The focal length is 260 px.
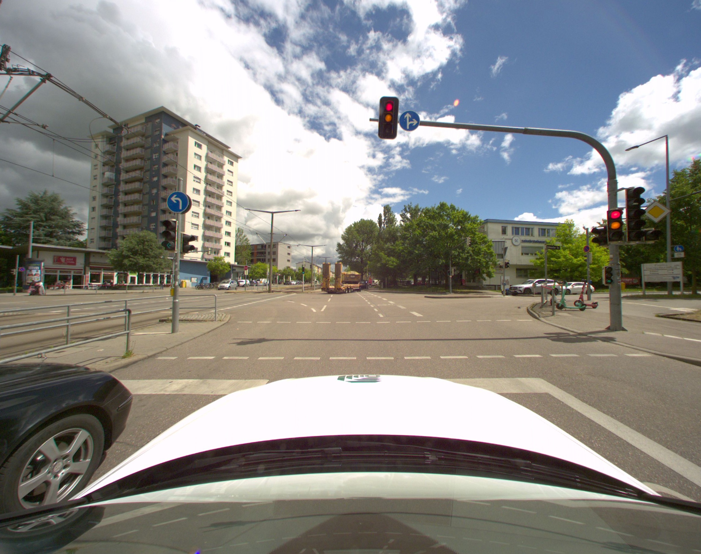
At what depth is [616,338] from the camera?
6004 mm

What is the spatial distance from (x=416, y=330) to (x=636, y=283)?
2056 inches

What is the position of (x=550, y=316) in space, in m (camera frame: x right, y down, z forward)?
(6.82, 1.43, 9.17)

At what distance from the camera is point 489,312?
1115 centimetres

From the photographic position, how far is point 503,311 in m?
11.4

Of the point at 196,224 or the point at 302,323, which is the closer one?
the point at 302,323

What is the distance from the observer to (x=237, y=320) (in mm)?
9423

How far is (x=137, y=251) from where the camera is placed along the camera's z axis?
129 feet

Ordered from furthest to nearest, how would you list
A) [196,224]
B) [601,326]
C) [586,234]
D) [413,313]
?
[196,224], [586,234], [413,313], [601,326]

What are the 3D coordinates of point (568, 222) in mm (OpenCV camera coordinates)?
(33437, -8159, 41199)

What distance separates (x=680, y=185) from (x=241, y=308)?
27497 mm

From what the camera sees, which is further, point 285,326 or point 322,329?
point 285,326

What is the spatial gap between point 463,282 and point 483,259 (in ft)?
37.7

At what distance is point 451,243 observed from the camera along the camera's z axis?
1441 inches

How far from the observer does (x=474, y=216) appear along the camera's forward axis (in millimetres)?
35106

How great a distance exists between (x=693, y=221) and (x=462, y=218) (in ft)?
65.1

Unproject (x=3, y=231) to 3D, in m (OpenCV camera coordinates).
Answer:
(-6.61, -0.82, 4.92)

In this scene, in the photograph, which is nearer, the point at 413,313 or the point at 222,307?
the point at 413,313

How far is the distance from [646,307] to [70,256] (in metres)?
64.6

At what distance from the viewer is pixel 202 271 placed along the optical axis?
59.7 meters

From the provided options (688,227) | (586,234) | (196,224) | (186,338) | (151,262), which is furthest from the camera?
(196,224)

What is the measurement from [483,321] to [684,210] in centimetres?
1891

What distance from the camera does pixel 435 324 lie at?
8500mm
